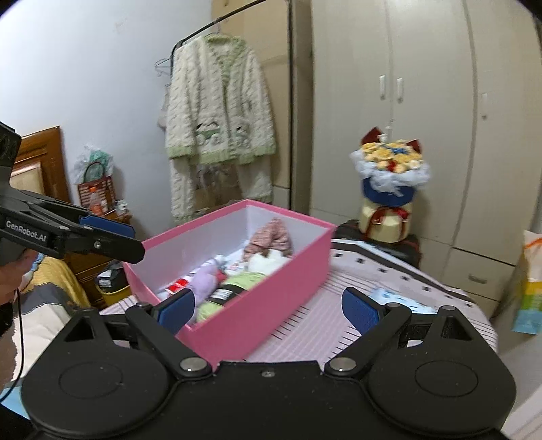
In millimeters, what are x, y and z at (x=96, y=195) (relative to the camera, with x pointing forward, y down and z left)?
(1074, -203, 883)

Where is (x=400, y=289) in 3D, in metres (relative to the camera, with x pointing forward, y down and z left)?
(0.427, 0.104, -0.255)

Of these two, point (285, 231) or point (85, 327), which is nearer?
point (85, 327)

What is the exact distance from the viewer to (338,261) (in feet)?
1.715

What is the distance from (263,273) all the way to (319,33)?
42.79 inches

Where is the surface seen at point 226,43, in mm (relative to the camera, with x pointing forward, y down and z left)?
(953, -930, 198)

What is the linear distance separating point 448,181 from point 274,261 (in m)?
0.832

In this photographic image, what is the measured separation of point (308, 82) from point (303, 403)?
1.437 m

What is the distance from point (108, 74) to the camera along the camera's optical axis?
1.054 m

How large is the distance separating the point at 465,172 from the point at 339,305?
2.637 ft

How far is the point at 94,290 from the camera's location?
108.5 cm

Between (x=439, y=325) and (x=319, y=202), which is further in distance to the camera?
(x=319, y=202)

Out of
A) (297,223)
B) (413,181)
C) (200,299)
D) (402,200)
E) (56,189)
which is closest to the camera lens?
(200,299)

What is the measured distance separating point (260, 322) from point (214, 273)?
0.298 feet

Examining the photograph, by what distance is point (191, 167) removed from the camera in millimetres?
1134

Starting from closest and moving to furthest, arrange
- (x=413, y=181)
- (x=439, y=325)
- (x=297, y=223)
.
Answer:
(x=439, y=325), (x=297, y=223), (x=413, y=181)

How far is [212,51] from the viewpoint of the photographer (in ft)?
3.029

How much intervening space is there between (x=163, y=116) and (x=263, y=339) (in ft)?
5.036

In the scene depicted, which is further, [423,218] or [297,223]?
[423,218]

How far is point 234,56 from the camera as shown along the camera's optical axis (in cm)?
99.3

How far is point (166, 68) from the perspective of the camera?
1.214m

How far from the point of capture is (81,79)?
0.945 m

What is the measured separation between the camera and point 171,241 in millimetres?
404
